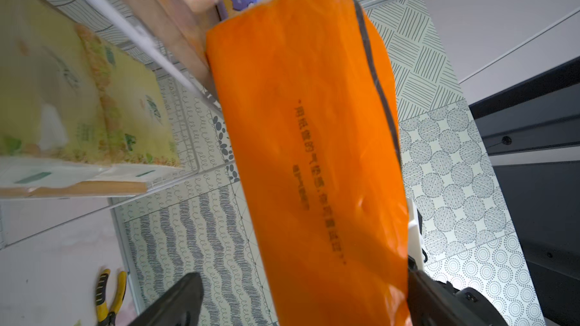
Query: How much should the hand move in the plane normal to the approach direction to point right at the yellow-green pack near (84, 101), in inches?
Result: 6.4 left; 2.1 up
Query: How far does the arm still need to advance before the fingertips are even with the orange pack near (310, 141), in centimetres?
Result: 1.8
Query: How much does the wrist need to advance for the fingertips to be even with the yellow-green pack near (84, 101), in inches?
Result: 3.9
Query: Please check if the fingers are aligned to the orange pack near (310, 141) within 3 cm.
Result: no
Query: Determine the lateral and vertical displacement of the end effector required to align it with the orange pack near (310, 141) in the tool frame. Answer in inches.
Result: 0.1 right; 2.2 up
